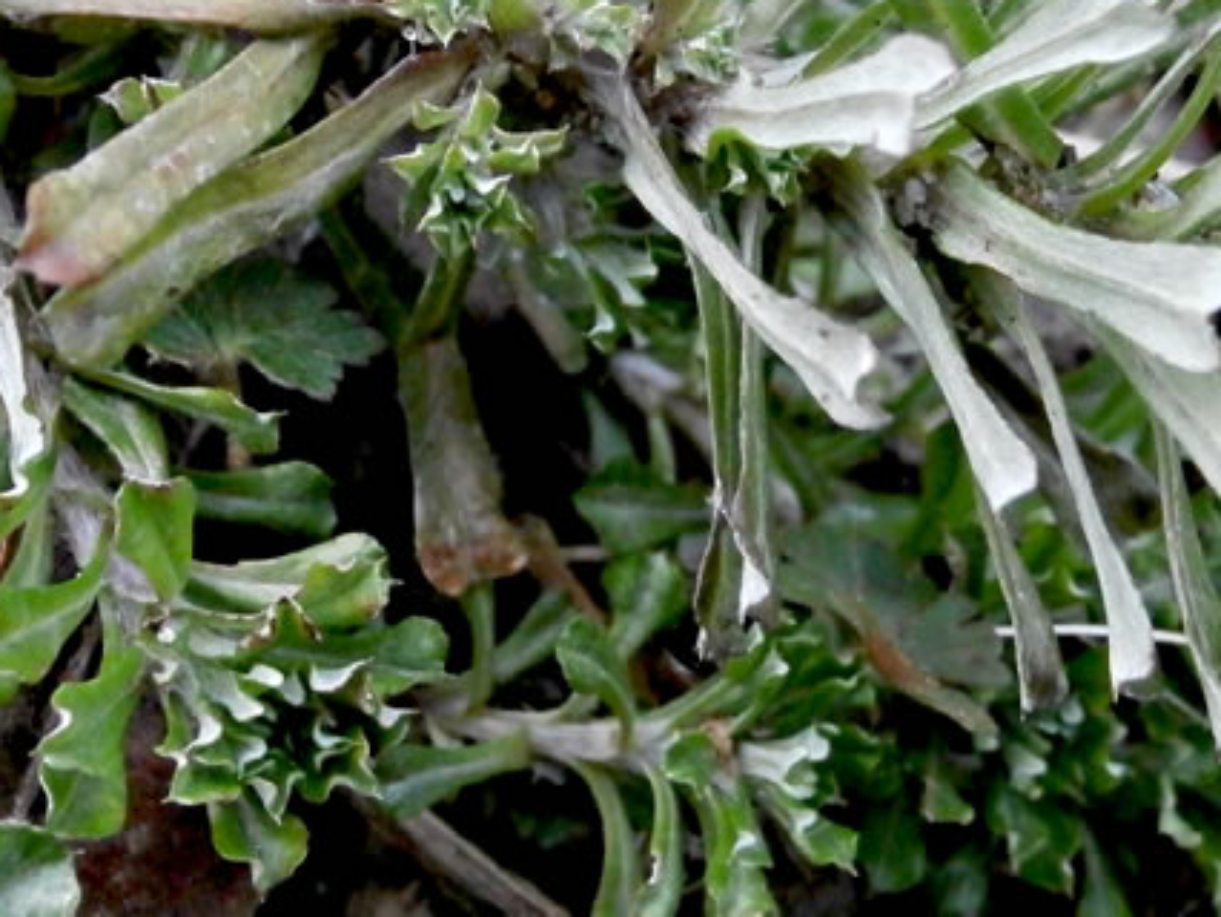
| the crinkled leaf @ (x=749, y=293) distance from the green leaf @ (x=1087, y=508) | 3 cm |
| estimated 3D distance, the narrow strap-shaped leaf @ (x=242, y=213) to the rosette of leaves @ (x=471, y=173) | 2 cm |
| distance camera to the crinkled leaf @ (x=749, y=293) | 24 cm |
